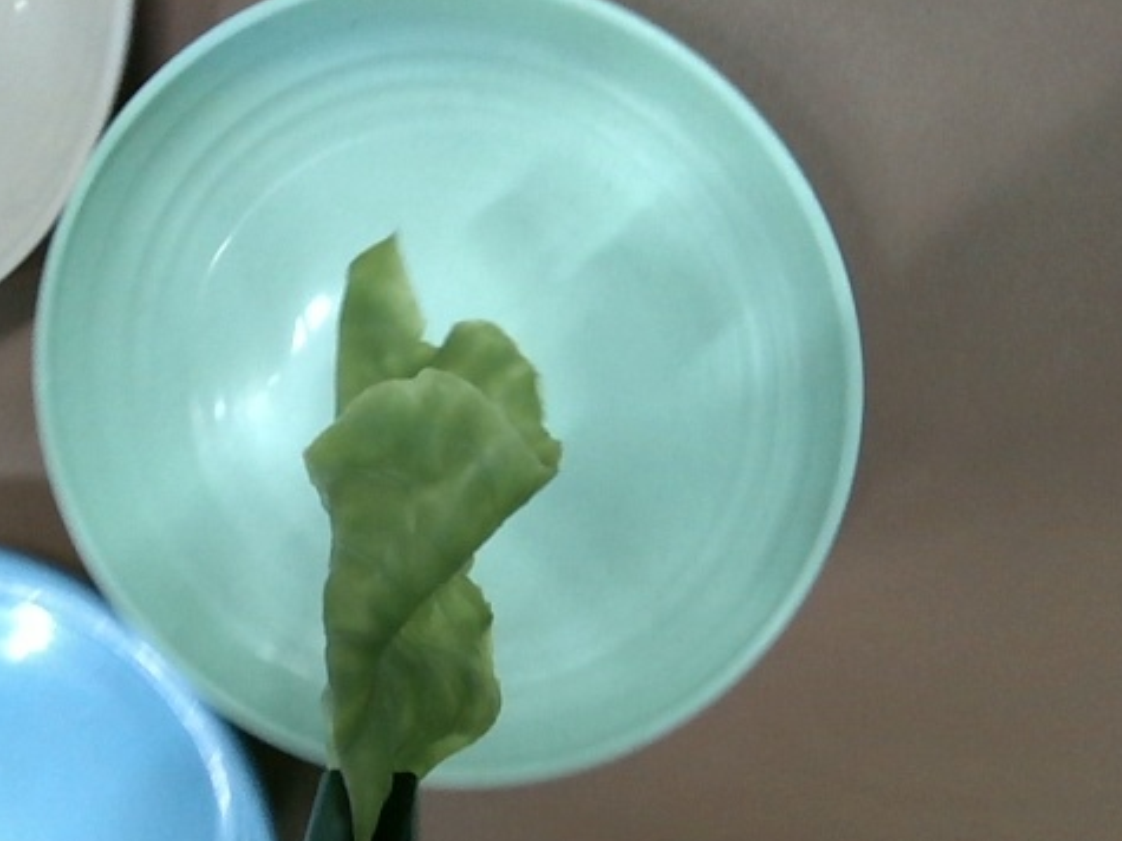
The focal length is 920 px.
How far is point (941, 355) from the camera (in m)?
0.219
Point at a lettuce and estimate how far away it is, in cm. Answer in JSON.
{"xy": [438, 445], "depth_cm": 13.7}
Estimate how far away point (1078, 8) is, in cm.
19.2
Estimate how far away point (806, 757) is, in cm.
25.7
